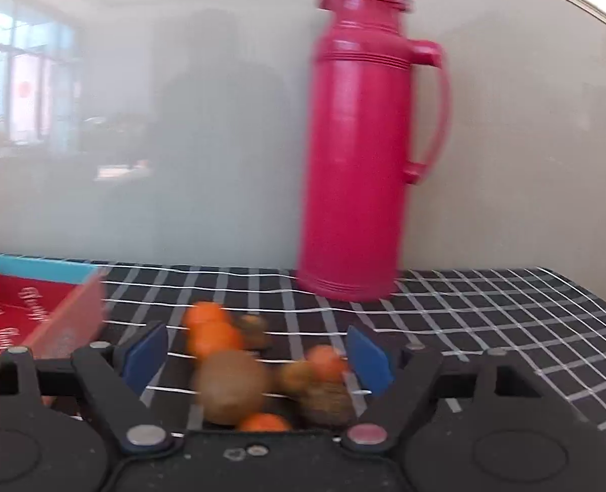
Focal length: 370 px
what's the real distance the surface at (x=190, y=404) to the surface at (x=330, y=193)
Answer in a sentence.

In the real scene, the surface at (x=190, y=404) and the surface at (x=330, y=193) are separated by 272 mm, point to point.

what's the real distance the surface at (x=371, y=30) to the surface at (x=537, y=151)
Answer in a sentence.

In the real scene, the surface at (x=371, y=30) and the surface at (x=537, y=151) are separated by 391 mm, point to point.

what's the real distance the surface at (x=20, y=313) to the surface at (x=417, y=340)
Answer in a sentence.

In the real scene, the surface at (x=20, y=313) and the surface at (x=417, y=340) are separated by 411 mm, point to point.

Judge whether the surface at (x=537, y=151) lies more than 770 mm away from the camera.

no

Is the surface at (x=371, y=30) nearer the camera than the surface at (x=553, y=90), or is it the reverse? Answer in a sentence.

Comparing the surface at (x=371, y=30) and the surface at (x=553, y=90), the smaller distance from the camera belongs to the surface at (x=371, y=30).

